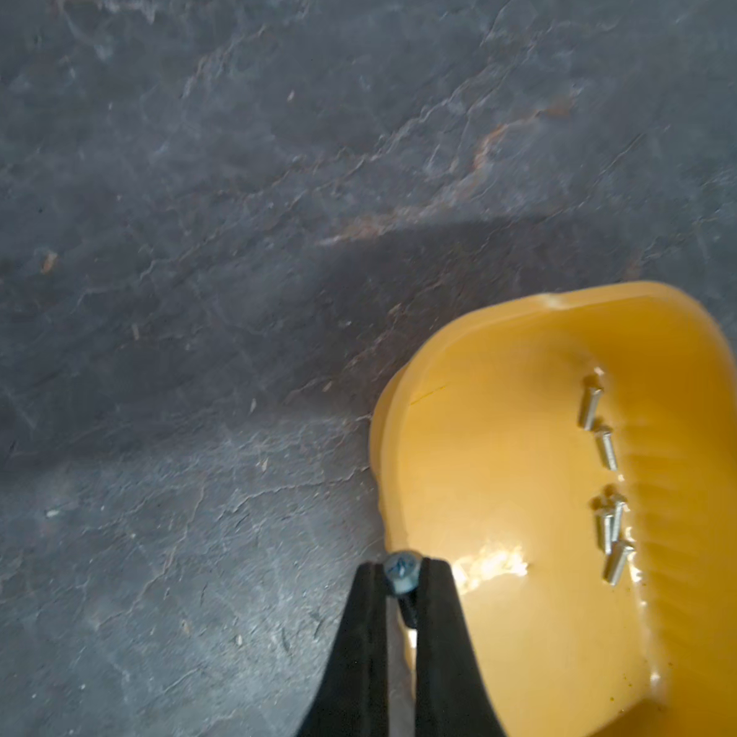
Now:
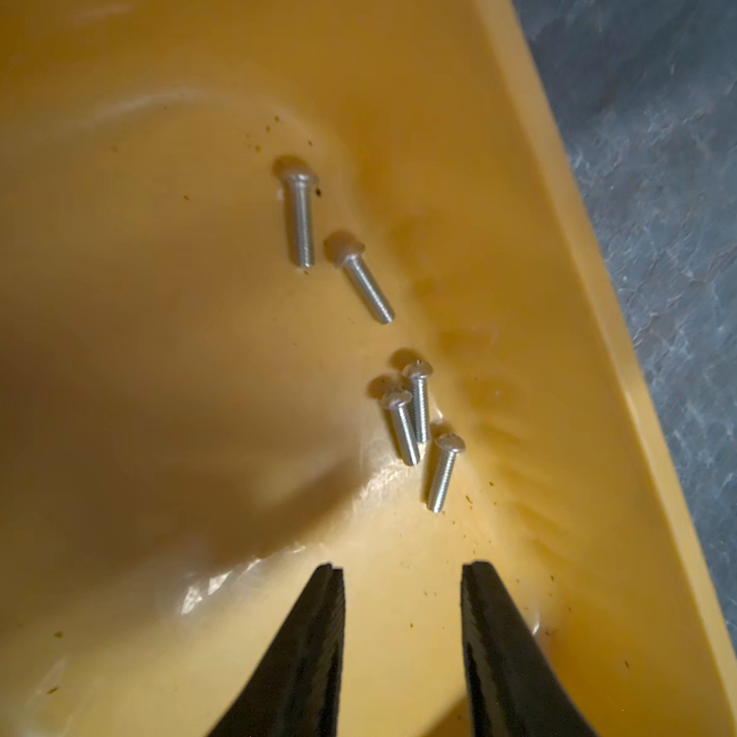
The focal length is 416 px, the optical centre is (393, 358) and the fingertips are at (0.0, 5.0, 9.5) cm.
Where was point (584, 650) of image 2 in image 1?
[691, 723]
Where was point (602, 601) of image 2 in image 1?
[715, 681]
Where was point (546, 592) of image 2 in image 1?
[664, 675]
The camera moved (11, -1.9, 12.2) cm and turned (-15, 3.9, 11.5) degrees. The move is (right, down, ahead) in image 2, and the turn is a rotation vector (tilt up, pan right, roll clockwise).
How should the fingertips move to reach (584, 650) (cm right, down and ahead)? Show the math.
In image 1: (691, 723)
Lens distortion: small, but non-square pixels can throw off triangulation
Estimated depth: about 14.7 cm
Right of the camera: about 6.8 cm
Down from the camera: about 9.7 cm
Offset = (right, down, depth) - fingertips = (6.8, 9.7, 14.7) - (0.0, 5.0, 9.5) = (6.8, 4.7, 5.2) cm
Between the fingers? no
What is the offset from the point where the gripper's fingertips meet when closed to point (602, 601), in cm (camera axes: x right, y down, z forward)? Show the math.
In image 1: (715, 681)
Lens distortion: small, but non-square pixels can throw off triangulation
Estimated depth: about 13.0 cm
Right of the camera: about 6.5 cm
Down from the camera: about 7.1 cm
Offset = (right, down, depth) - fingertips = (6.5, 7.1, 13.0) - (0.0, 5.0, 9.5) = (6.5, 2.1, 3.5) cm
Between the fingers? no
